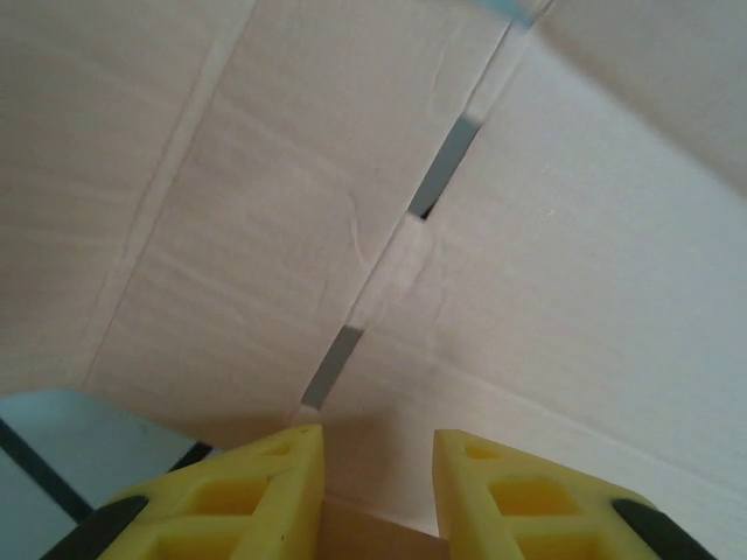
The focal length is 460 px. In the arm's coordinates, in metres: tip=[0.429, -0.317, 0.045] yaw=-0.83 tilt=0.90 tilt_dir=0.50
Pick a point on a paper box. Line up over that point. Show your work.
Paper box: pixel (292, 210)
Going straight down, the gripper lands at: (367, 452)
Offset right in the picture ≈ -0.023 m
Offset up in the picture ≈ 0.041 m
Picture right, in the arm's axes = (cos(yaw), sin(yaw)) = (cos(-0.83), sin(-0.83)) = (0.675, -0.738)
Picture up, in the arm's axes = (-sin(yaw), cos(yaw)) = (0.738, 0.675)
Move = offset right × picture right + offset up × picture up = -0.023 × (0.675, -0.738) + 0.041 × (0.738, 0.675) = (0.015, 0.045) m
Target = tip + move = (0.429, -0.317) + (0.015, 0.045) = (0.444, -0.272) m
Length of the move = √(0.015² + 0.045²) = 0.047 m
Lined up before the move (within 0.02 m)? 0.047 ≥ 0.02, so no
